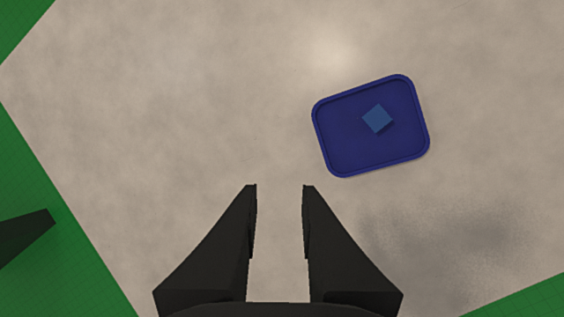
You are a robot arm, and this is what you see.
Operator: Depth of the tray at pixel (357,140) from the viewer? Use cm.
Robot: 43.0
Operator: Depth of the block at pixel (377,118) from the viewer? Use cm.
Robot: 39.5
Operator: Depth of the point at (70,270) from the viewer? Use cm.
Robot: 166.9
